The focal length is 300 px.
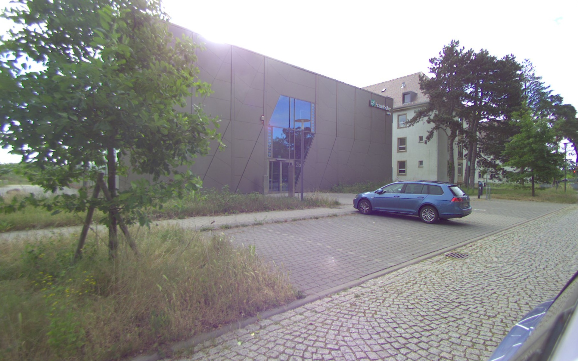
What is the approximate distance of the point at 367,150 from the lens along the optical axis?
30307mm

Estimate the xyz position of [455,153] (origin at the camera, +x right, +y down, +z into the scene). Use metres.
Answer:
(21.11, -2.82, 37.16)

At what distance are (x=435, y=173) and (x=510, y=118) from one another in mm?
11339

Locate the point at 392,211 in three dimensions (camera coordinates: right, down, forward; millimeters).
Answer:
(4231, 1298, 11773)

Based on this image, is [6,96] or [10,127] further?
[10,127]

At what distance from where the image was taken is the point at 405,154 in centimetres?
4490

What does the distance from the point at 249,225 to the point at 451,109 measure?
122ft

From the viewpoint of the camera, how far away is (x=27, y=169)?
4.71m

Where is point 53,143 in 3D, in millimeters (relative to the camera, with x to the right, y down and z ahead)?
(-2828, -399, 3651)

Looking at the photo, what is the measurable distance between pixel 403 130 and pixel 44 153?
153 feet

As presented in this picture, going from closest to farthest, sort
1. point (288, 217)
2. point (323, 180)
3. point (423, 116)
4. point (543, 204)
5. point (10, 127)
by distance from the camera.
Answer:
1. point (10, 127)
2. point (288, 217)
3. point (543, 204)
4. point (323, 180)
5. point (423, 116)

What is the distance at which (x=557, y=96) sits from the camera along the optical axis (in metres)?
57.5

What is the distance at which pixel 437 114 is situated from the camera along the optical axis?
33.8m

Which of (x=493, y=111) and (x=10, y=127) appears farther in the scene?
(x=493, y=111)

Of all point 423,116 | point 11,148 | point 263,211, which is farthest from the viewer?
point 423,116

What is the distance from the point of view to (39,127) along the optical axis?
3.12m

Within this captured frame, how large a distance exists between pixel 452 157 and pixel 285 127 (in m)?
25.1

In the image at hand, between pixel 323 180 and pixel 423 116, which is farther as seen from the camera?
pixel 423 116

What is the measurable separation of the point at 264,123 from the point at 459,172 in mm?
37030

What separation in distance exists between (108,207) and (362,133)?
27862mm

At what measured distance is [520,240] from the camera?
7585mm

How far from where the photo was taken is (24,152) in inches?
177

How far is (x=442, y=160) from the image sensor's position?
42.0 m
